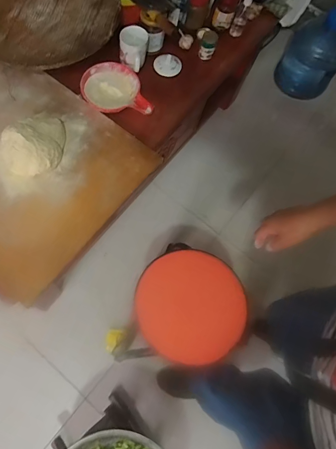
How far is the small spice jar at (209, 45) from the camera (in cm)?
101.2
